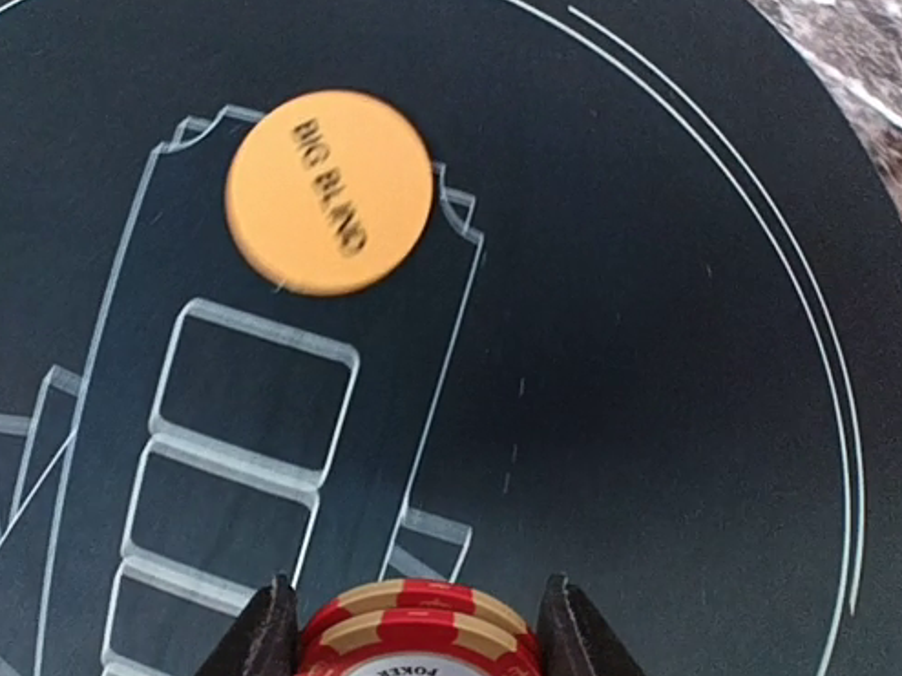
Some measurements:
the orange BIG BLIND button aperture needed (mm)	52
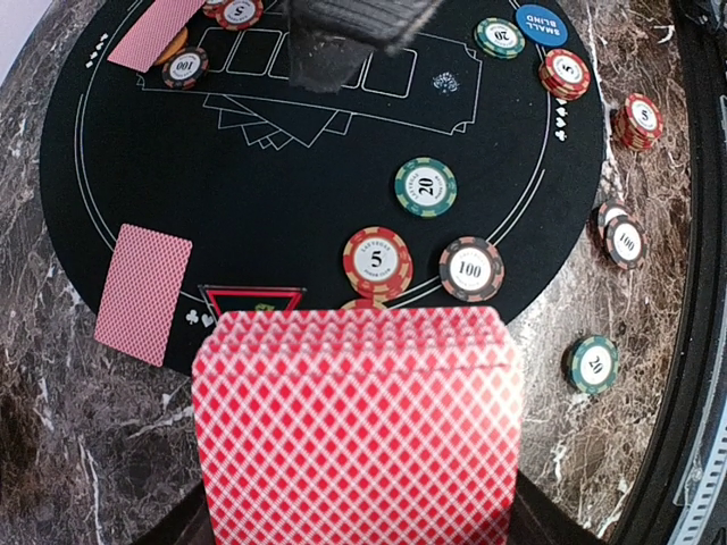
the green chip at (425, 189) aperture needed (mm)	40
